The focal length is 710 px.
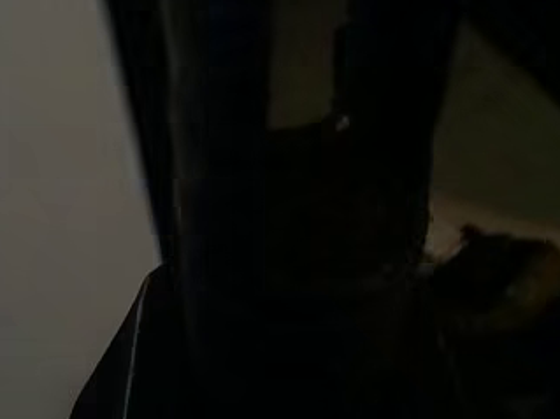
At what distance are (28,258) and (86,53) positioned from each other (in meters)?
0.19

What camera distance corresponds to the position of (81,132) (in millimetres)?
495

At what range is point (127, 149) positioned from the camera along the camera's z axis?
518 mm

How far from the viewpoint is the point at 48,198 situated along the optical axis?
522mm

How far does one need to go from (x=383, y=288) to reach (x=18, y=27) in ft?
1.38

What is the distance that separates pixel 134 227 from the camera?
22.35 inches

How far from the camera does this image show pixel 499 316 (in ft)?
3.00

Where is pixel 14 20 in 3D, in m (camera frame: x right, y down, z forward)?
(-0.167, -0.119, 0.425)

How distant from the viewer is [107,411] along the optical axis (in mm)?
70

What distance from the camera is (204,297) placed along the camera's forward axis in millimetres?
69

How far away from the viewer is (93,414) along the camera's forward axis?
7.1 centimetres

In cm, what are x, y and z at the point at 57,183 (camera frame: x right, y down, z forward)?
(-16.6, -1.9, 51.7)

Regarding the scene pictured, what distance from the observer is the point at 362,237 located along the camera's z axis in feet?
0.22

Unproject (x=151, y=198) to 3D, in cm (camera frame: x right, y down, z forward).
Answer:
(-10.0, -0.8, 54.6)
